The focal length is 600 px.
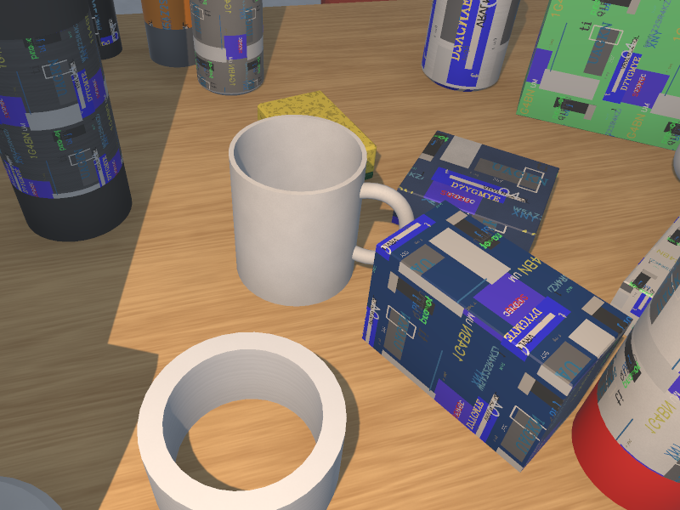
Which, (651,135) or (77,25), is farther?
(651,135)

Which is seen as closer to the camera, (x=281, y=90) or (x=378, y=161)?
(x=378, y=161)

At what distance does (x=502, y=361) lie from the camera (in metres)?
0.294

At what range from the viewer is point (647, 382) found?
272 millimetres

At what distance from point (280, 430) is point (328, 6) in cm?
59.3

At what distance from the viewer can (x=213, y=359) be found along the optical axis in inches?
12.27

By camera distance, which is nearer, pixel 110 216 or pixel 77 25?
pixel 77 25

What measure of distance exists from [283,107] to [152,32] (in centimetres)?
18.8

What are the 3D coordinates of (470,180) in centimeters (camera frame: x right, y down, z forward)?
(9.9, -5.7, 45.6)

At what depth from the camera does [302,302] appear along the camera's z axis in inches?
15.66

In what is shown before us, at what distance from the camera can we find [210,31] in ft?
1.767

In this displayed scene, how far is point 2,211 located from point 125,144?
0.116 metres

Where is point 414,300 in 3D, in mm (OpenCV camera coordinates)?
(40, 25, 324)

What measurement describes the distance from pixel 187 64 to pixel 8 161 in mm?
276

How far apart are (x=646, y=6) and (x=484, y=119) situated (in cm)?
16.3

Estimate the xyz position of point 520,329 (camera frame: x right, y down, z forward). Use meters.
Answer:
(0.087, 0.036, 0.289)

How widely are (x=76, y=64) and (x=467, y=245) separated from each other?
251mm

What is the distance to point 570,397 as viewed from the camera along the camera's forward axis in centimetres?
29.0

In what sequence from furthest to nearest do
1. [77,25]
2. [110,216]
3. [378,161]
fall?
1. [378,161]
2. [110,216]
3. [77,25]

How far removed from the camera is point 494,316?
293 mm

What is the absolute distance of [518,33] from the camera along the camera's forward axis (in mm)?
740

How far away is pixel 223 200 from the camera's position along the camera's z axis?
0.473m

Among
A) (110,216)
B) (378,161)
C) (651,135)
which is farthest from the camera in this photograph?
(651,135)
